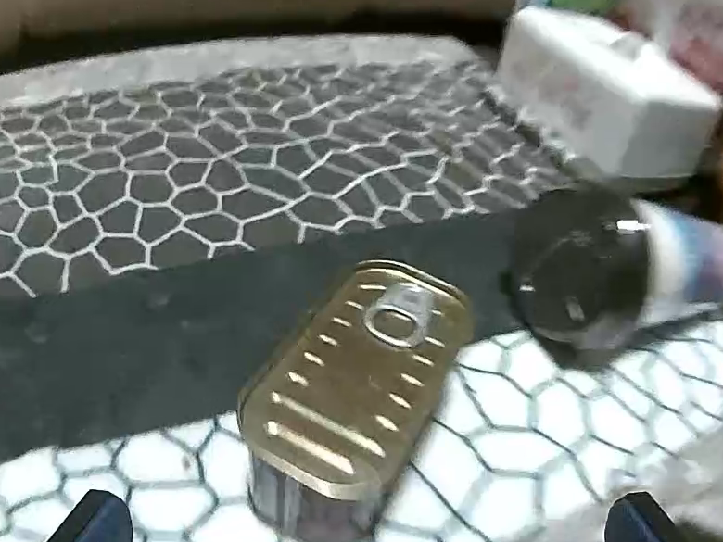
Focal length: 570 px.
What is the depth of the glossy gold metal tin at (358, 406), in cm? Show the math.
Physical span ≈ 5.3 cm
Endpoints: (269, 360), (422, 440)
Span in the image = √((422 - 269)² + (440 - 360)²) = 173 px
Distance = focal length · physical span / span in the image = 570 · 5.3 / 173 = 17.5 cm
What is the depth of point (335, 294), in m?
0.201
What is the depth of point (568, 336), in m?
0.251
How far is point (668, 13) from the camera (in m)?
0.376
